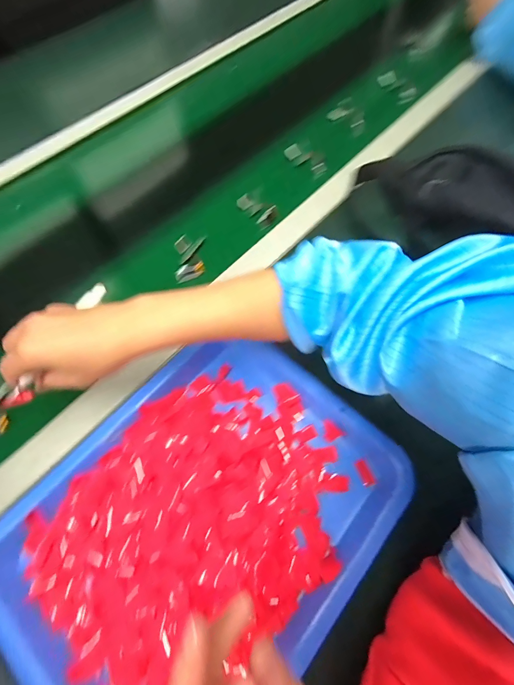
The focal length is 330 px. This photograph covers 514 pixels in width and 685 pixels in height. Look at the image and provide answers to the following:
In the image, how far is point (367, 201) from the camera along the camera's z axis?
0.467 meters

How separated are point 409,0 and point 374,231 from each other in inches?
80.16

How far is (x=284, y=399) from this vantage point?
356mm

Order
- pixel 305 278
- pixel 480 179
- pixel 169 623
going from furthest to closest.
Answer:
pixel 480 179
pixel 169 623
pixel 305 278

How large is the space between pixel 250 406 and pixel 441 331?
0.218m

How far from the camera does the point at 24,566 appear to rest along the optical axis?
287 mm

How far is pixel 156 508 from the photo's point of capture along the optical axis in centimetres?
30.2

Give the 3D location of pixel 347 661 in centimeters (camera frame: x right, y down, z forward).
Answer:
(7.7, 27.3, 27.8)

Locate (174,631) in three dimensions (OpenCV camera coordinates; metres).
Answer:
(-0.067, 0.236, 0.265)

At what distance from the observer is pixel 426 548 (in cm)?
30.8

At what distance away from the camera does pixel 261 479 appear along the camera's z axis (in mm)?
314

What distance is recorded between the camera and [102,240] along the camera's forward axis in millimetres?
1318

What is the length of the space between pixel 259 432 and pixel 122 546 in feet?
0.529

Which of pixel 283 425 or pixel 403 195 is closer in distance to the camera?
pixel 283 425

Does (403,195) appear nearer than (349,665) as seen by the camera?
No

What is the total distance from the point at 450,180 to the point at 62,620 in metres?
0.630

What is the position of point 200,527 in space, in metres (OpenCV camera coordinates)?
(-0.050, 0.163, 0.288)

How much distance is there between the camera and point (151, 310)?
27.4cm

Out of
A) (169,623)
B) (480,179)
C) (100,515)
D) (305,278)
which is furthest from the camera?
(480,179)

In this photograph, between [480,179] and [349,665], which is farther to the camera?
[480,179]

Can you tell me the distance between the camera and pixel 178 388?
1.183ft

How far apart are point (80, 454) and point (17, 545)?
0.284ft

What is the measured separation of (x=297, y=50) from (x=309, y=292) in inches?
59.27
